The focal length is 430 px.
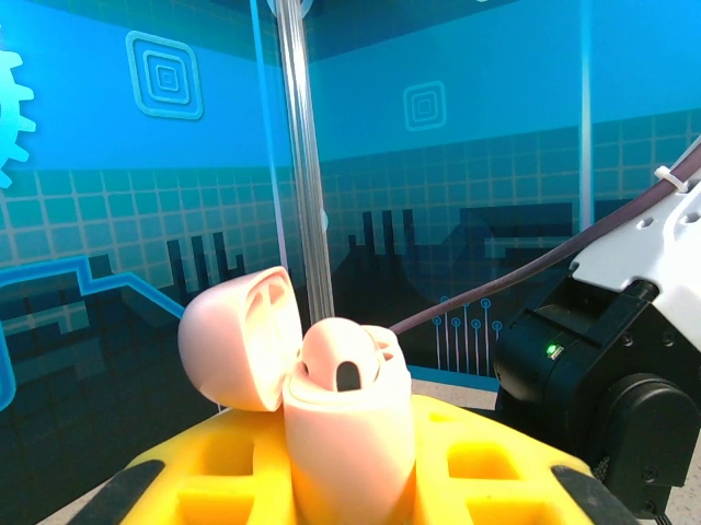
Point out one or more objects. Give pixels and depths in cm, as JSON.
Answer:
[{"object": "lid", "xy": [239, 341], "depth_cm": 6.4}, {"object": "rounded pale pink earbud", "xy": [342, 358], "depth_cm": 6.3}]

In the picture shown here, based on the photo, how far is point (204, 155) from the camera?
688mm

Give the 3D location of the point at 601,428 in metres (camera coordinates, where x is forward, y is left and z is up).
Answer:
(0.163, -0.097, -0.064)

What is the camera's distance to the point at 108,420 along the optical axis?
56.0 centimetres

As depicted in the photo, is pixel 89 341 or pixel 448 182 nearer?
pixel 89 341

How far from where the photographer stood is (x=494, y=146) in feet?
2.223

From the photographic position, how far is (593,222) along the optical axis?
62.4 cm

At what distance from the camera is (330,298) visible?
2.968ft

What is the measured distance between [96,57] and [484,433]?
665 millimetres

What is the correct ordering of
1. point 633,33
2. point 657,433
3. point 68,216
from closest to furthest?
point 657,433 < point 68,216 < point 633,33

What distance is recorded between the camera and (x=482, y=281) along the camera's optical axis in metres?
0.732

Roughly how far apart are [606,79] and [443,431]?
2.209 feet

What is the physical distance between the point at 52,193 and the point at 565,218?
27.50 inches

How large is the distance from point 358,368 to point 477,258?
2.299 feet

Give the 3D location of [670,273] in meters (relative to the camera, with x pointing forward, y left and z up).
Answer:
(0.168, -0.128, -0.005)

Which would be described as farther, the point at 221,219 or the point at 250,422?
the point at 221,219

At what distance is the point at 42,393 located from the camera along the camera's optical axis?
0.496 meters

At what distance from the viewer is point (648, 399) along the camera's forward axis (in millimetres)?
152
